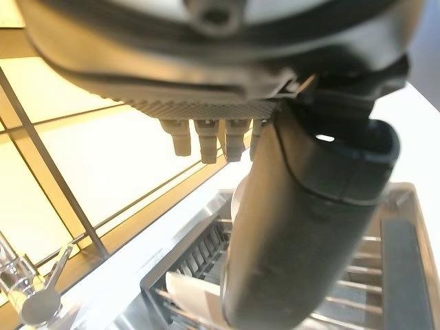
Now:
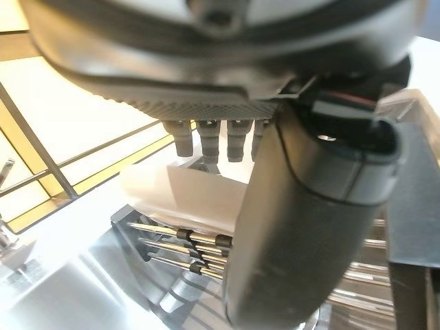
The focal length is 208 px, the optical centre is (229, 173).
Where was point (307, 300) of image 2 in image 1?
on the gripper
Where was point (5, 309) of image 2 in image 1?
out of view
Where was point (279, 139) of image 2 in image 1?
on the gripper
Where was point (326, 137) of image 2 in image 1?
on the gripper
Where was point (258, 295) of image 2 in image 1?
on the gripper
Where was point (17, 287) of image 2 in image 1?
out of view
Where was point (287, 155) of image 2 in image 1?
on the gripper
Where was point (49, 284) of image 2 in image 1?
out of view
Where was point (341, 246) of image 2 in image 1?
on the gripper
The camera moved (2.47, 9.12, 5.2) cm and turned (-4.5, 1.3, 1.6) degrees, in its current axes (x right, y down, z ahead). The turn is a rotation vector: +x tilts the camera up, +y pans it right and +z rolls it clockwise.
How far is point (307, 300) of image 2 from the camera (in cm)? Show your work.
Match in image 1: it moves with the camera, so can't triangulate
Depth ~ 8.2 cm
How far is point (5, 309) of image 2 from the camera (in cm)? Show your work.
Match in image 1: out of view, so can't triangulate
Depth ~ 22.8 cm
